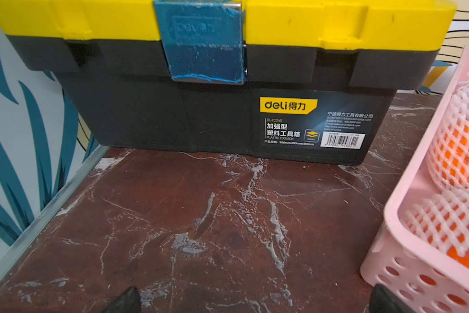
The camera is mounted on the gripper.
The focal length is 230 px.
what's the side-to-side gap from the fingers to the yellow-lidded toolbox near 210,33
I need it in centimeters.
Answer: Left: 3.3 centimeters
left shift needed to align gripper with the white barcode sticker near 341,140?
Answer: No
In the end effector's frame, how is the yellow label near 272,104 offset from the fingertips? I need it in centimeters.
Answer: Right: 1.7 centimeters, up: 3.5 centimeters, forward: 16.0 centimeters
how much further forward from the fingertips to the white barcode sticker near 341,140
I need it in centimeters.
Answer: 16.4 centimeters
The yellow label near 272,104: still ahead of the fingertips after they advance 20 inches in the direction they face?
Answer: No
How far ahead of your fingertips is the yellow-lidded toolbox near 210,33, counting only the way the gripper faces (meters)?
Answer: 0.133 meters
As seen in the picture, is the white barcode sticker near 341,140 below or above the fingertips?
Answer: Above
